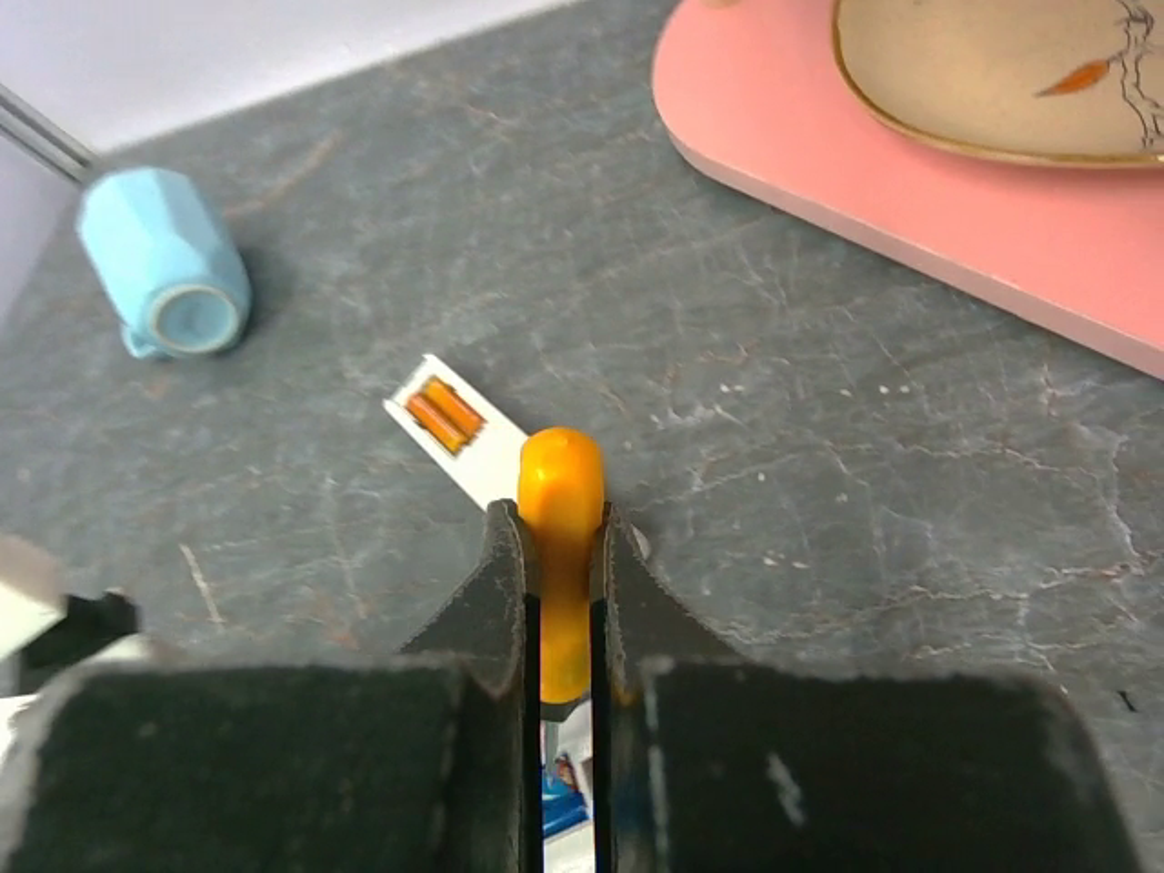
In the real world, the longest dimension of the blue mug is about 0.121 meters.
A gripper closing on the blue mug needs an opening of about 0.076 meters.
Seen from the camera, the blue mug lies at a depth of 0.400 meters.
